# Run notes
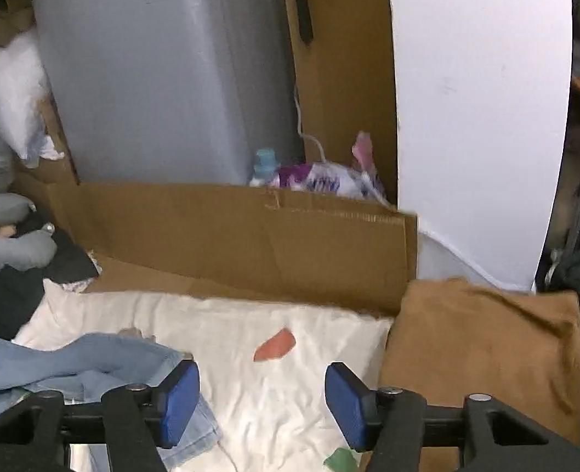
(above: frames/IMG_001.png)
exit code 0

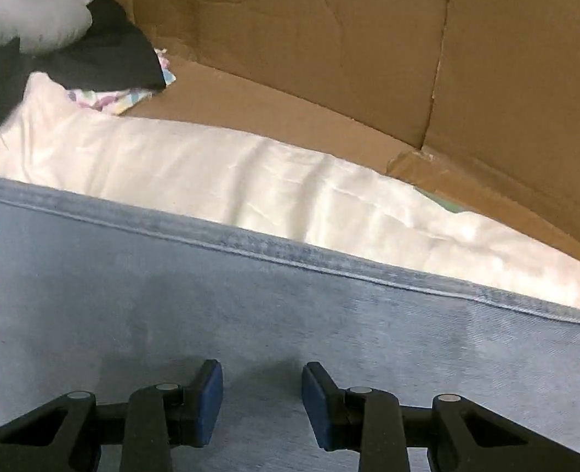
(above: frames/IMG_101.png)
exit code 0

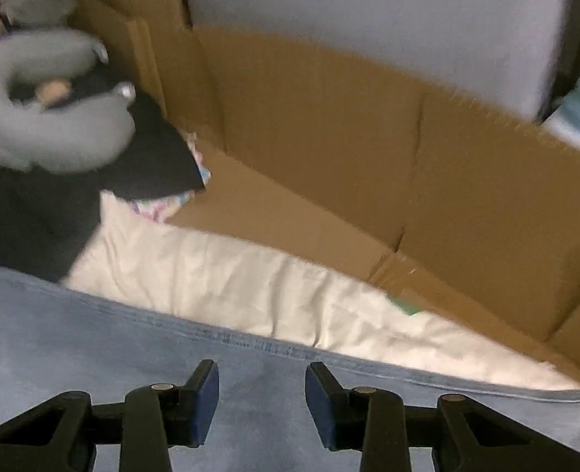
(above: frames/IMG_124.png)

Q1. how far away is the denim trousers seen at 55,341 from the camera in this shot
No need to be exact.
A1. Roughly 0.37m.

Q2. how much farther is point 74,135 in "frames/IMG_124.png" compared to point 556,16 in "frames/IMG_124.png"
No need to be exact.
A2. Roughly 0.19m.

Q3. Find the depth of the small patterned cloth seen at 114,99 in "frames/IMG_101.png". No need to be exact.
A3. Roughly 0.38m.

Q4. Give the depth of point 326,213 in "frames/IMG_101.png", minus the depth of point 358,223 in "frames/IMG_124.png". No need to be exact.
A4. -0.24m.

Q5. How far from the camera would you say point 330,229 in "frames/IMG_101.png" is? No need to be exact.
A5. Roughly 0.24m.

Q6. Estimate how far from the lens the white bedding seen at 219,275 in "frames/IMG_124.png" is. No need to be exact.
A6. Roughly 0.44m.

